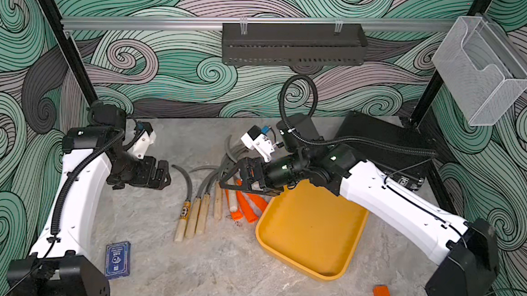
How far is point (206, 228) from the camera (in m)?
0.952
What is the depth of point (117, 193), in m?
1.042
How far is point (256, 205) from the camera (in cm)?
99.5
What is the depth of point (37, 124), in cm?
90.1
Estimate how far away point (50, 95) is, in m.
0.960
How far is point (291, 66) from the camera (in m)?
1.120
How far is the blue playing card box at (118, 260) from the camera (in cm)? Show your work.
Opposite edges: (118, 241), (118, 278)
Actual size ~ 9.4 cm
Apparent size = 278 - 241 = 37 px
Focal length ~ 330 px
Distance = focal length * actual size / apparent size = 330 * 9.4 / 37 = 83.8 cm
